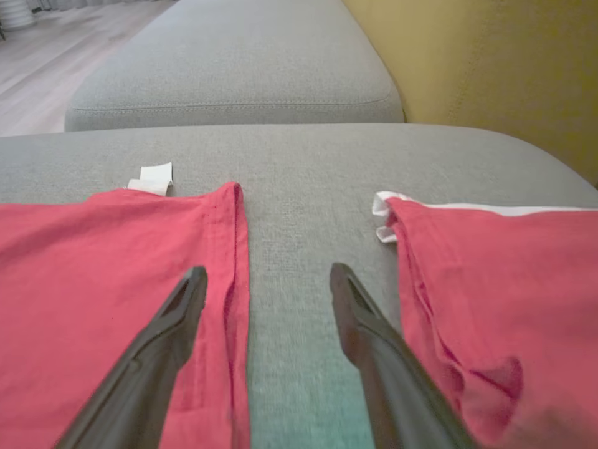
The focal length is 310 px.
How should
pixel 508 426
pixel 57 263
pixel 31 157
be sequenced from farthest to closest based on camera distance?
pixel 31 157
pixel 57 263
pixel 508 426

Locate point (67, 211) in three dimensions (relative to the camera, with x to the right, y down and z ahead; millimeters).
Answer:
(-144, -9, 175)

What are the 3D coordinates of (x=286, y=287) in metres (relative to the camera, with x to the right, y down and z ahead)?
(-0.007, 0.035, 0.166)

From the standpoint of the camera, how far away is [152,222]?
0.609 ft

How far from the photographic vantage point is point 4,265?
152mm

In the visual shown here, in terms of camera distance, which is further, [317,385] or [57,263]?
[57,263]

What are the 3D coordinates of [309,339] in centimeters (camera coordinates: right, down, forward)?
(0.5, 5.6, 14.6)

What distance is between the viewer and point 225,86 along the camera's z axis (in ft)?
1.491

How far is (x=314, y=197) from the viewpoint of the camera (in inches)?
8.83

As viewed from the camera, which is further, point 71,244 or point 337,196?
point 337,196

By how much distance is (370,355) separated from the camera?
7.4cm

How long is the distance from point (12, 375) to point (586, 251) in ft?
0.883

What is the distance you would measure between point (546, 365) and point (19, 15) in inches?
141.34

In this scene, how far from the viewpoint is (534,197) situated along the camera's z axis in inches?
9.97

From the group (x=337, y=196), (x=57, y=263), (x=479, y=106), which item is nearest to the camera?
(x=57, y=263)

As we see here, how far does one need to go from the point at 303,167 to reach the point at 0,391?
22.9cm

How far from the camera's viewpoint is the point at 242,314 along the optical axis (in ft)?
0.484

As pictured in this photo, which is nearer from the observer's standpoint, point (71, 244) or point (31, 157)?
point (71, 244)

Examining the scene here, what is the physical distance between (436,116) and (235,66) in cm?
30.8

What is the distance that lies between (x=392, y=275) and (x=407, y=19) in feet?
1.730

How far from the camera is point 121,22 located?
89.19 inches

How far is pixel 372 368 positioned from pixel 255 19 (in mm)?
747

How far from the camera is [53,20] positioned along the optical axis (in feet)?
8.069
